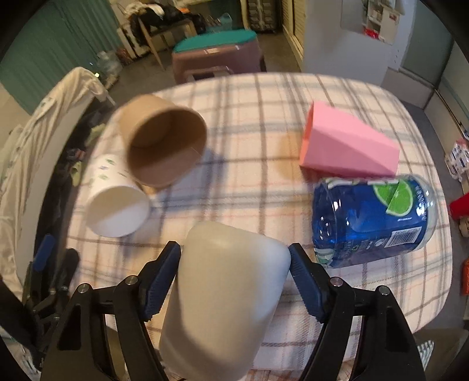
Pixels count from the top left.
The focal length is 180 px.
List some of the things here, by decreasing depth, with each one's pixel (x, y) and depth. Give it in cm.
1. plastic stool: [202, 56], 45.6 cm
2. brown paper cup: [163, 140], 22.3 cm
3. white paper cup: [116, 206], 14.9 cm

